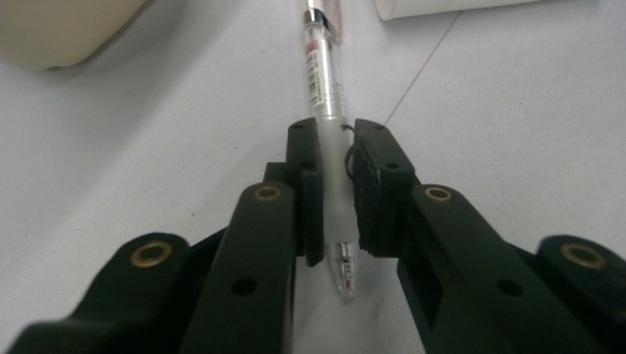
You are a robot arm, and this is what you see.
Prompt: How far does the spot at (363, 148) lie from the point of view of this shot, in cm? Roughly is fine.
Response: 9 cm

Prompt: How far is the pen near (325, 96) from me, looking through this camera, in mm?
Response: 104 mm

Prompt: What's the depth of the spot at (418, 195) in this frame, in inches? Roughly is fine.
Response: 3 in

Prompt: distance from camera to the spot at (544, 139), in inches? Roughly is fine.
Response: 4 in

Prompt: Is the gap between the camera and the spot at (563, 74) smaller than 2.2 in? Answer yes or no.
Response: no

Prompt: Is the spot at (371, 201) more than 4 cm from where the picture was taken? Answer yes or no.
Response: yes

